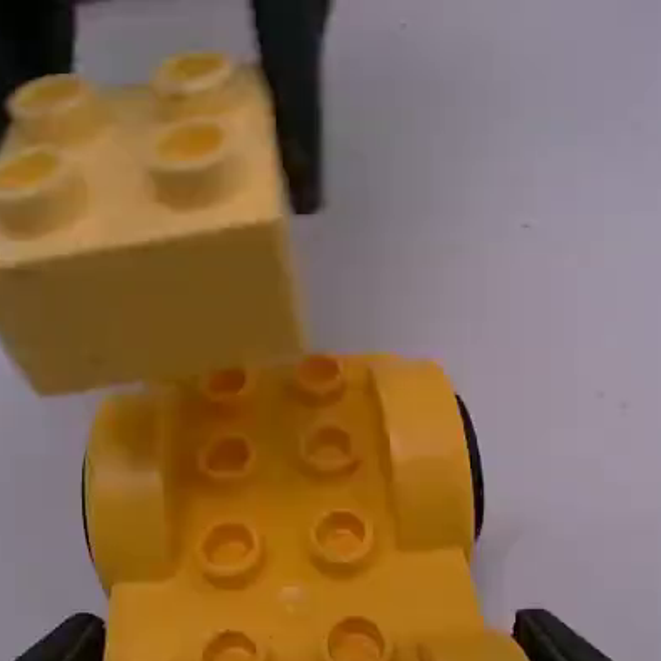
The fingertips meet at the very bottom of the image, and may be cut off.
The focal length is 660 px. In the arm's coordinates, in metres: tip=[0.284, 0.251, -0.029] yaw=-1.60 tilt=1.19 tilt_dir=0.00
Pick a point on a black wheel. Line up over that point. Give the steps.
Black wheel: pixel (476, 476)
Spot straight below the gripper: (316, 650)
Error right in the image ≈ 0.025 m
Error up in the image ≈ 0.023 m
Image right, in the arm's axes = (cos(yaw), sin(yaw)) = (cos(-1.60), sin(-1.60)) = (-0.029, -1.000)
Image up, in the arm's axes = (-sin(yaw), cos(yaw)) = (1.000, -0.029)
Move = error right * image right + error up * image up = 0.025 * (-0.029, -1.000) + 0.023 * (1.000, -0.029) = (0.022, -0.026) m
Goal = tip + move = (0.284, 0.251) + (0.022, -0.026) = (0.306, 0.225) m
Distance to move = sqrt(0.022^2 + (-0.026)^2) = 0.034 m
Lined up before the move (within 0.02 m)? 0.034 >= 0.02, so no
